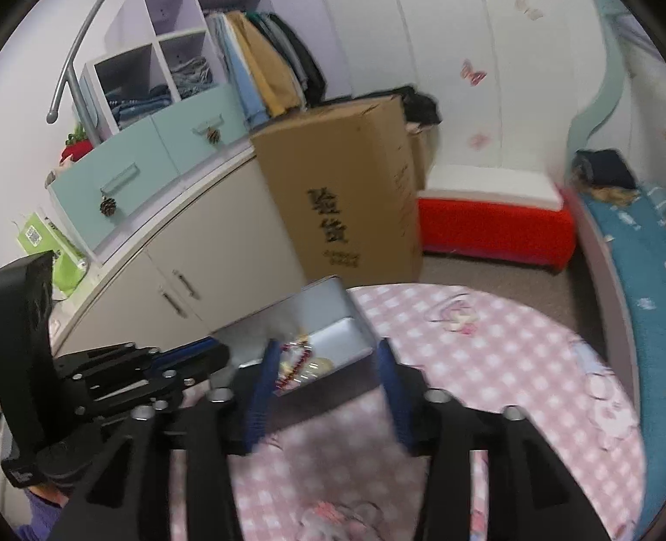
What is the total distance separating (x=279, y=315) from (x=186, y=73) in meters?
1.01

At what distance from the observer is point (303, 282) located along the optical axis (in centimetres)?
122.4

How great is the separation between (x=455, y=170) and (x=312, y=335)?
122.3cm

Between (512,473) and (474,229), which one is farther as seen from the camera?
(474,229)

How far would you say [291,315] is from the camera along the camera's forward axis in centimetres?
26.3

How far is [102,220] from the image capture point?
520 mm

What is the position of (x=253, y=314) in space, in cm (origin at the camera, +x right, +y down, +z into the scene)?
(-7.6, 4.2, 24.5)

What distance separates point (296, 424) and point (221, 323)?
70.8 cm

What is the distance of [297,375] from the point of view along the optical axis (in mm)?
250

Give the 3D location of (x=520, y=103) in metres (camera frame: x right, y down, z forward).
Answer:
(0.870, -0.784, 0.828)

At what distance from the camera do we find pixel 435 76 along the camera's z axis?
945 millimetres

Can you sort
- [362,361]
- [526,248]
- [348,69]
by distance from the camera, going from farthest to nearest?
1. [348,69]
2. [526,248]
3. [362,361]

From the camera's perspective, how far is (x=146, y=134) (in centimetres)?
57.8

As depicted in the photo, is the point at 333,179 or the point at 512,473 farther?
the point at 333,179

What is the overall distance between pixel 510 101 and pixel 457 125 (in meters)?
0.32

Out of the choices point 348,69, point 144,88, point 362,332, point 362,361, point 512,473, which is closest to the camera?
point 512,473

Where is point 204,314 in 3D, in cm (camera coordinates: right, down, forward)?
(-40.6, 13.7, 77.0)

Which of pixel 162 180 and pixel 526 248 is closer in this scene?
pixel 162 180

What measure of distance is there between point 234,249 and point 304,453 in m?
0.77

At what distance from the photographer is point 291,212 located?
0.97 metres

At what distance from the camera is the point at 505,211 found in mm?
923

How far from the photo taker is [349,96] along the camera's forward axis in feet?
3.78

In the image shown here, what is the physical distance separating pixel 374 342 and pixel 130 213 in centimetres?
76.8
